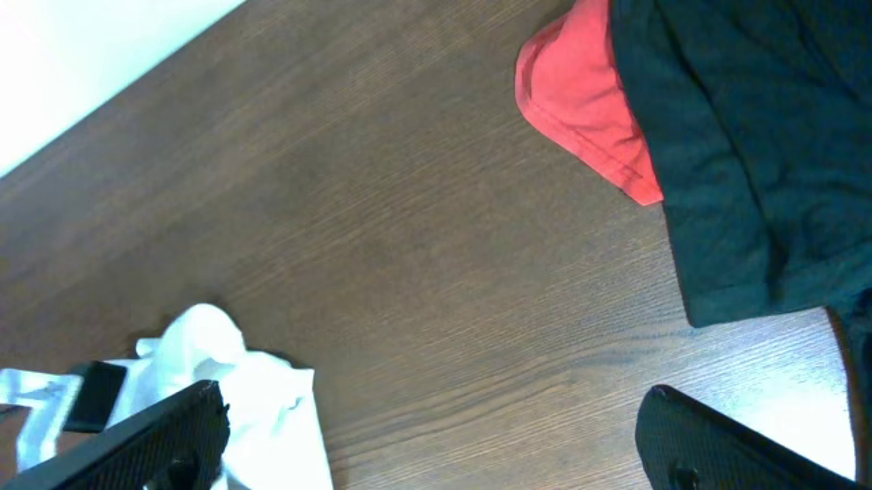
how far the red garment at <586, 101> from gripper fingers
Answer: The red garment at <586, 101> is 296 mm away.
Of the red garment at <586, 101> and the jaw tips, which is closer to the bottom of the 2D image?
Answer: The jaw tips are closer to the bottom edge than the red garment at <586, 101>.
